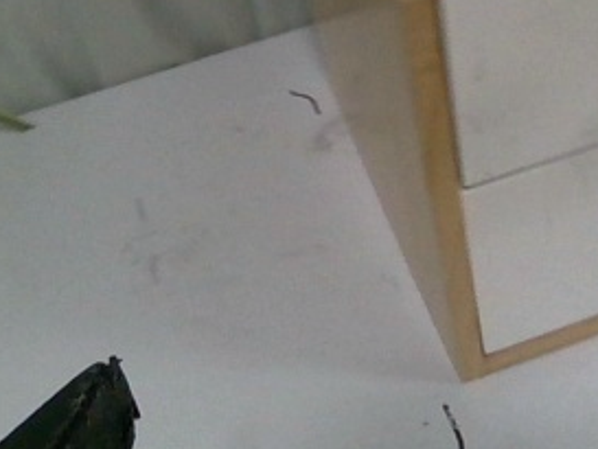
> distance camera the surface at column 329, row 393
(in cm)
40.0
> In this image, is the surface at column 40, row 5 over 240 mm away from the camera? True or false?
True
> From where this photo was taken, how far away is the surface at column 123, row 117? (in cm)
58.9
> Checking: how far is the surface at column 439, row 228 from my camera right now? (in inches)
12.4
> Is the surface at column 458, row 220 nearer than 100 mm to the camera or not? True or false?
False
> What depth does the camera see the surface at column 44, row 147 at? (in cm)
58.3
